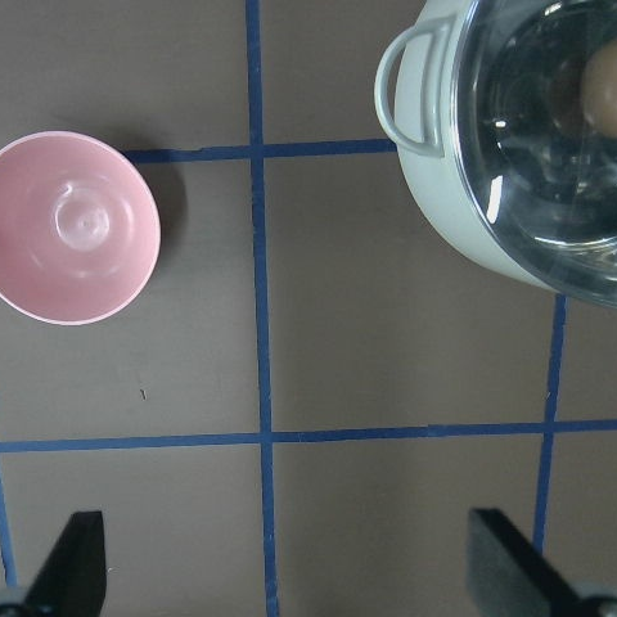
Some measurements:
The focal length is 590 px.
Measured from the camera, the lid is 38.2cm away.
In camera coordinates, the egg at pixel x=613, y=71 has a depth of 36.1cm.
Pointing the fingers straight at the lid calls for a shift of 18.8cm to the right and 18.4cm up.
